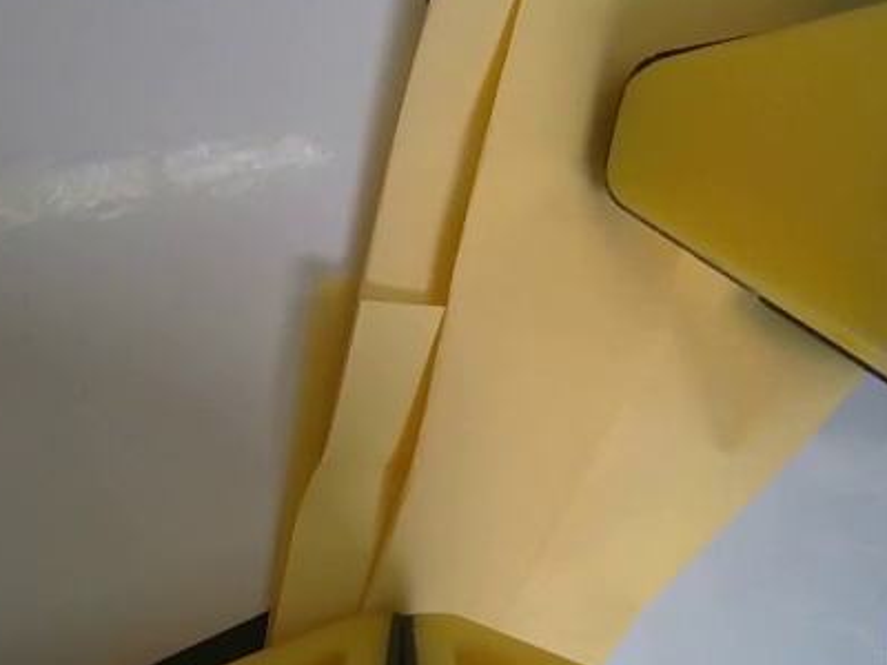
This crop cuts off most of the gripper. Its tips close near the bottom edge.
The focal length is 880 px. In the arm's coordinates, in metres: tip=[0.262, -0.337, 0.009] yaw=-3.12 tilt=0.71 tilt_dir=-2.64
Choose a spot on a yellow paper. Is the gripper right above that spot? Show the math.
Yellow paper: at (355, 482)
Going straight down, the gripper lands at: (393, 647)
Offset right in the image ≈ -0.005 m
Offset up in the image ≈ 0.020 m
Image right, in the arm's axes = (cos(yaw), sin(yaw)) = (cos(-3.12), sin(-3.12)) = (-1.000, -0.022)
Image up, in the arm's axes = (-sin(yaw), cos(yaw)) = (0.022, -1.000)
Move = offset right * image right + offset up * image up = -0.005 * (-1.000, -0.022) + 0.020 * (0.022, -1.000) = (0.005, -0.020) m
Goal = tip + move = (0.262, -0.337) + (0.005, -0.020) = (0.267, -0.357) m
Length of the move = sqrt(0.005^2 + (-0.020)^2) = 0.021 m
Lined up (within 0.02 m)? 0.021 >= 0.02, so no
